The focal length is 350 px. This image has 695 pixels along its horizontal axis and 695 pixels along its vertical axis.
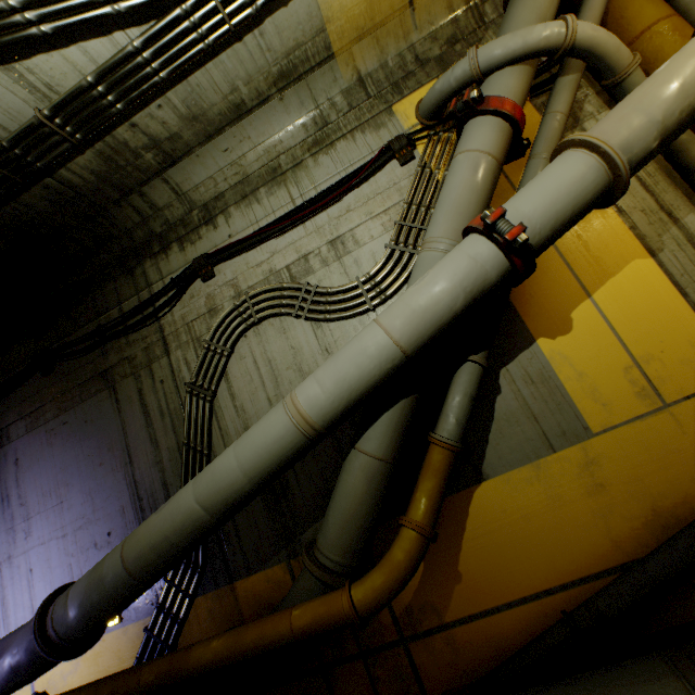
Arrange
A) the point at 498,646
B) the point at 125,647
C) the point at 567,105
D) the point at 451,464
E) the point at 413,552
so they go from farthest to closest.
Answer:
the point at 125,647 > the point at 567,105 > the point at 498,646 > the point at 451,464 > the point at 413,552

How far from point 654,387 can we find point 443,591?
2763mm

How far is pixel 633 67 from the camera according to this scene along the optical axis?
10.7 feet

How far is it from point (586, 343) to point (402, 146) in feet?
10.1

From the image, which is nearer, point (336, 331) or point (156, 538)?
point (156, 538)

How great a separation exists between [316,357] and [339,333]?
0.40 metres

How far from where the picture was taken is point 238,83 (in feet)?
13.7

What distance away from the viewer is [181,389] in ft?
15.1

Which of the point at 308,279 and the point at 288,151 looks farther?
the point at 288,151

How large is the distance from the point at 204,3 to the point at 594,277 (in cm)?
472

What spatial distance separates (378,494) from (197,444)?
248cm

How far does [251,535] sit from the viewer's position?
400 cm

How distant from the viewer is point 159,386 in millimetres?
4715

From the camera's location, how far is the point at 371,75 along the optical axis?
15.0ft

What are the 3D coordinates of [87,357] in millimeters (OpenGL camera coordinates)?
(-3859, -153, -5156)

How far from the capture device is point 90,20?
3.09m

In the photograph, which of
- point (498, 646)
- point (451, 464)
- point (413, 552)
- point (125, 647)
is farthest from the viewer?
point (125, 647)

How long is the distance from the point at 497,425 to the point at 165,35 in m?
5.11

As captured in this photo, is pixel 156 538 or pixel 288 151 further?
pixel 288 151

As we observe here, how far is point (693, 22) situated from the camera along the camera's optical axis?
3742 millimetres

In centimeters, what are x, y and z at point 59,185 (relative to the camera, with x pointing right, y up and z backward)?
(-366, 206, -441)

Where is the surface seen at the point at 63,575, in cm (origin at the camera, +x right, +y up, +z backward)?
(-376, -301, -460)

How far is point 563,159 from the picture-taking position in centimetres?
265
